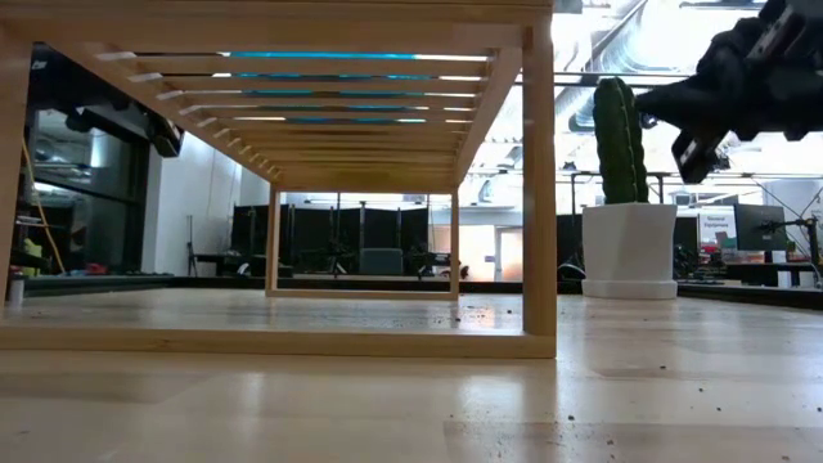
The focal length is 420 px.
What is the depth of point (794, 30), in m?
0.300
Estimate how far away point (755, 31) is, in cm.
38.0
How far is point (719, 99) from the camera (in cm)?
35.6
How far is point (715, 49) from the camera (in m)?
0.416
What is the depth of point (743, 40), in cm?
39.1
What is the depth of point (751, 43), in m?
0.386
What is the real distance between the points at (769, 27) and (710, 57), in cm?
7.8
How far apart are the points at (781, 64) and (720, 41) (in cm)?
10.9
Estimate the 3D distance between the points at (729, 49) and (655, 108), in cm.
10.2
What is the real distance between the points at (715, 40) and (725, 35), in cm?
1.6
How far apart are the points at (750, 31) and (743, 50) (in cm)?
1.7
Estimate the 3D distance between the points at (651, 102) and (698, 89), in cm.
4.0
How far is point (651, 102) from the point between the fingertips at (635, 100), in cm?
1.4
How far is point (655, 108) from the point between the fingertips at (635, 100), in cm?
1.8
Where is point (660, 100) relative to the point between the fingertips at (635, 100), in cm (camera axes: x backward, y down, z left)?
1.4, 0.4, -1.4
